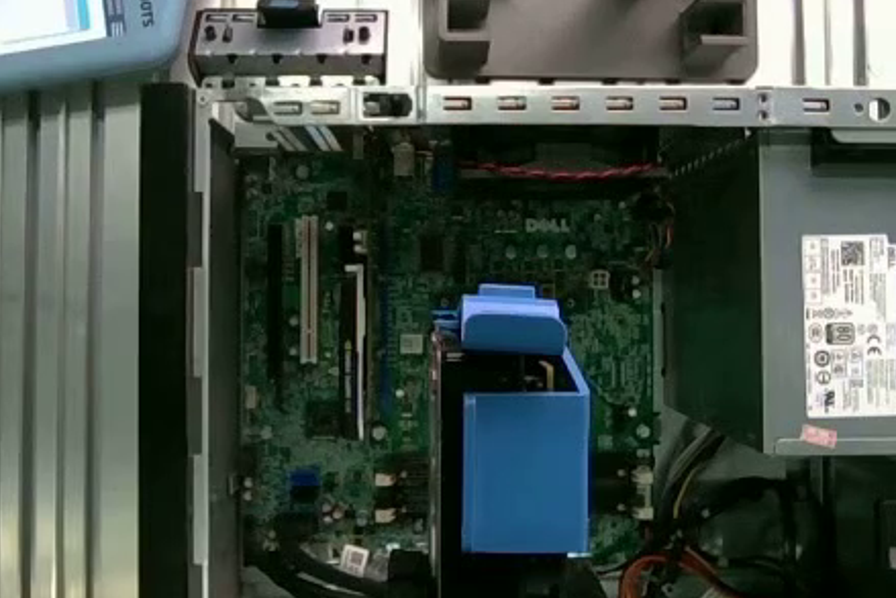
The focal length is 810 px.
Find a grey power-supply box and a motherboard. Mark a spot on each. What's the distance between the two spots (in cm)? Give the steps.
Grey power-supply box: pixel (805, 309), depth ≈ 34.1 cm
Motherboard: pixel (370, 237), depth ≈ 41.8 cm
Offset across the image ≈ 19.4 cm
Depth offset = 41.8 − 34.1 = 7.7 cm
Straight-line distance = √(offset across the image² + depth offset²) = √(19.4² + 7.7²) = 20.9 cm
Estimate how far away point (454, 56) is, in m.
0.477
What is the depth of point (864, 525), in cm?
44.2
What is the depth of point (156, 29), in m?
0.458
